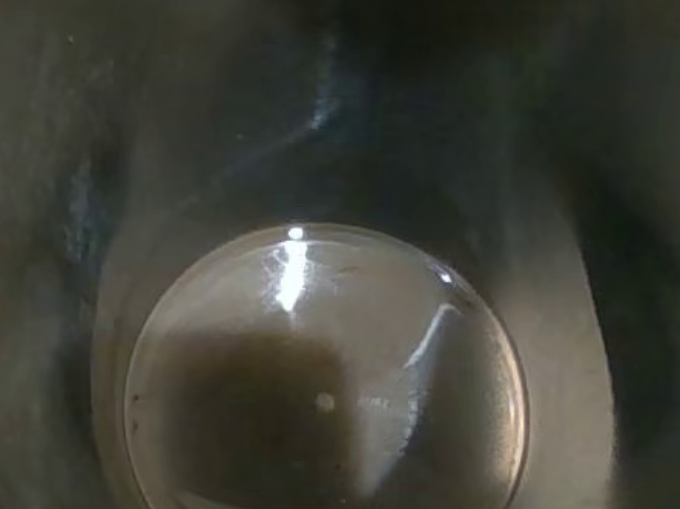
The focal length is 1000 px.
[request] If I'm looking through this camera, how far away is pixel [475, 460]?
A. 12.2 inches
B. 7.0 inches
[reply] B
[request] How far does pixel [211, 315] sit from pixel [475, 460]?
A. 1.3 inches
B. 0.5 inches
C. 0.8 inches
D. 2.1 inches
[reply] D
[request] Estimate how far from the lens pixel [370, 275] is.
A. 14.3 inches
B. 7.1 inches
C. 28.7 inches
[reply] B
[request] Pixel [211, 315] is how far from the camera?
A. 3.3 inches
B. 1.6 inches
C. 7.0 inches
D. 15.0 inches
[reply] C
